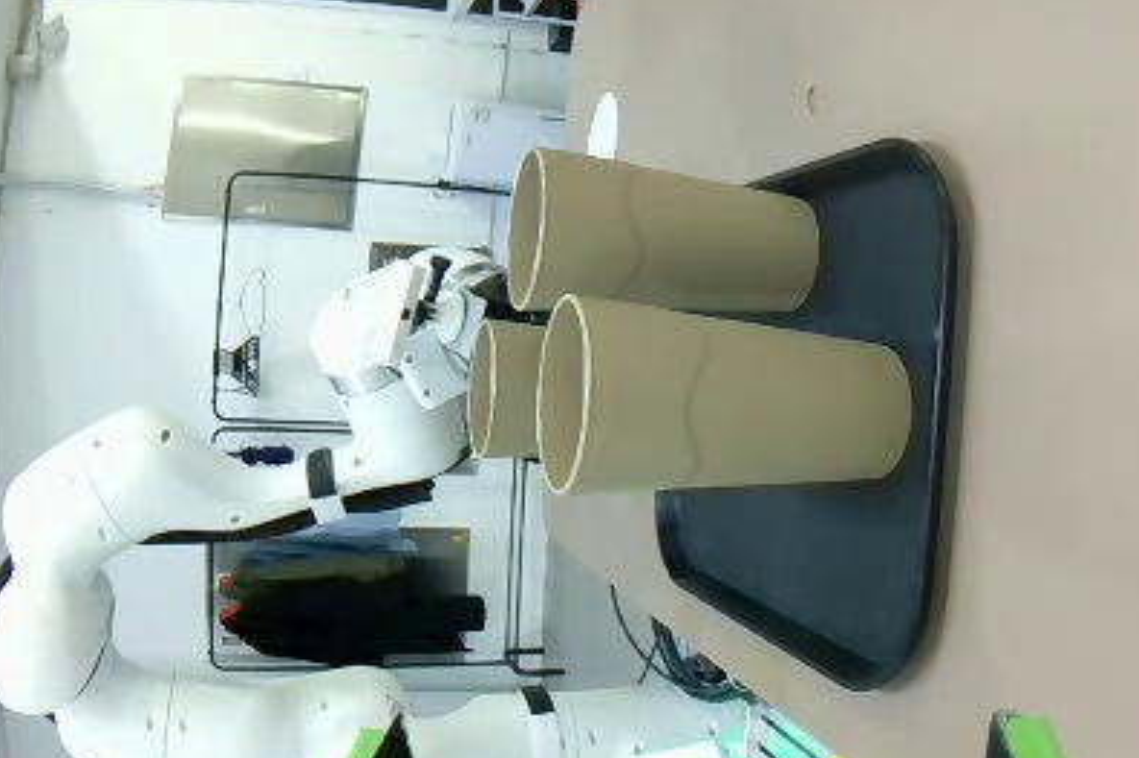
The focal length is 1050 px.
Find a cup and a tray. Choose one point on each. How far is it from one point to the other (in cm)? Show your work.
Cup: pixel (601, 226), depth ≈ 50.3 cm
Tray: pixel (826, 569), depth ≈ 54.5 cm
Offset across the image ≈ 20.7 cm
Depth offset = 54.5 - 50.3 = 4.2 cm
Straight-line distance = √(offset across the image² + depth offset²) = √(20.7² + 4.2²) = 21.1 cm
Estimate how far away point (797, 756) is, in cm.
86.8
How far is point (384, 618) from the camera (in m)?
3.981
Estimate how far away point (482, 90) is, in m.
4.205
